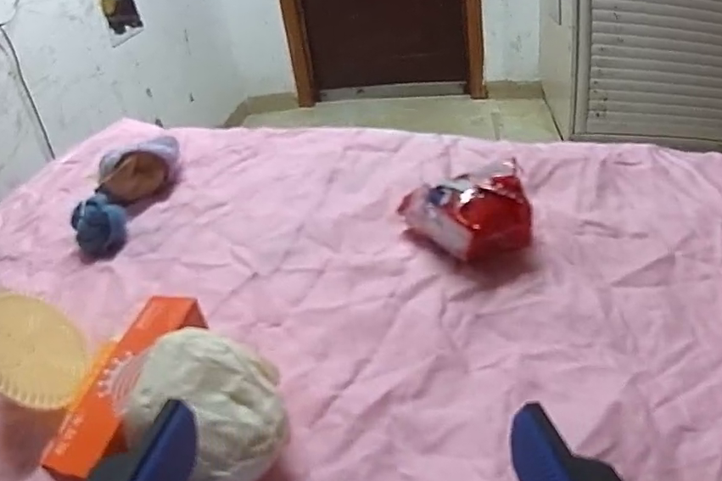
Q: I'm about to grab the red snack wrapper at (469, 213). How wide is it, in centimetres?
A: 5.7 centimetres
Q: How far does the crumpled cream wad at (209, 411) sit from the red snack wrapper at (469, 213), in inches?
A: 5.4 inches
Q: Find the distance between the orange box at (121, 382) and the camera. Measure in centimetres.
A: 17.2 centimetres
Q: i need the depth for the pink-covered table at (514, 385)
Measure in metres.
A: 0.181 metres
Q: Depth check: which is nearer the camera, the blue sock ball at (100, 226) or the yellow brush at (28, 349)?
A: The yellow brush
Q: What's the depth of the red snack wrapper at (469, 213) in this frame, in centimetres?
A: 22.3 centimetres
